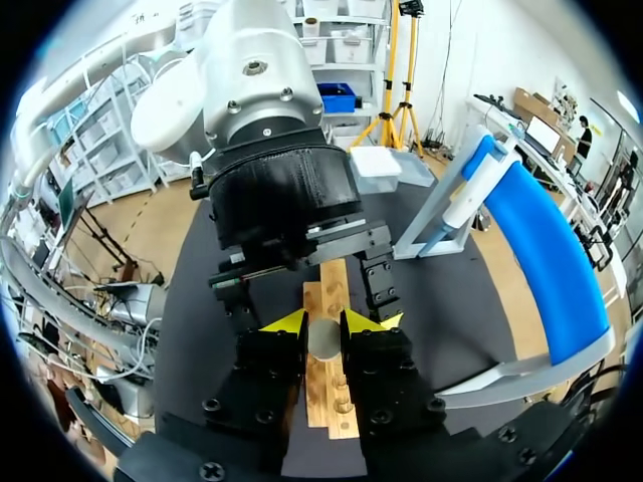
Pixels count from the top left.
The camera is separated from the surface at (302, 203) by 0.07 m.
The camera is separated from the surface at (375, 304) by 0.15 m.
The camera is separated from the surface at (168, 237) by 1.46 m.
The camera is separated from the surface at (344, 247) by 0.14 m.
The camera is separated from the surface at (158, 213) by 1.67 m.
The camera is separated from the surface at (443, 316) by 0.31 m.
